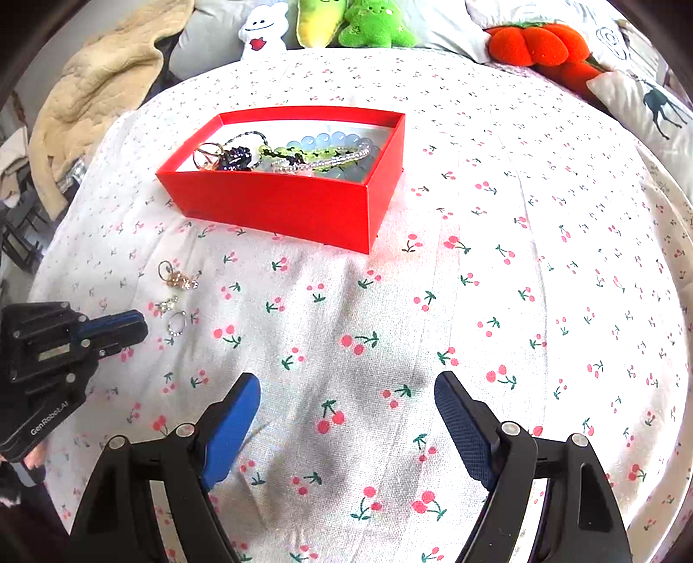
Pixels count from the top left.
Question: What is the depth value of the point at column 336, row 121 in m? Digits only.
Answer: 0.171

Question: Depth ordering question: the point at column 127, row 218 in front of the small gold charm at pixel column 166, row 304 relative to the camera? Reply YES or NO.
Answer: NO

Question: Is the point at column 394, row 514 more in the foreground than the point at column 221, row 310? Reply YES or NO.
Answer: YES

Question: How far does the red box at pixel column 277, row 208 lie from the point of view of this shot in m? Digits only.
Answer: 0.152

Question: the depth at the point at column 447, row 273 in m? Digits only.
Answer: 0.150

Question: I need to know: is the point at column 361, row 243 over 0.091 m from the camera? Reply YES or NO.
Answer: YES

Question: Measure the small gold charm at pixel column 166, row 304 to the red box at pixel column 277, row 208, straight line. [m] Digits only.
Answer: 0.106

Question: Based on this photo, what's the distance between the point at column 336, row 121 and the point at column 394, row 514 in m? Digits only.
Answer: 0.251

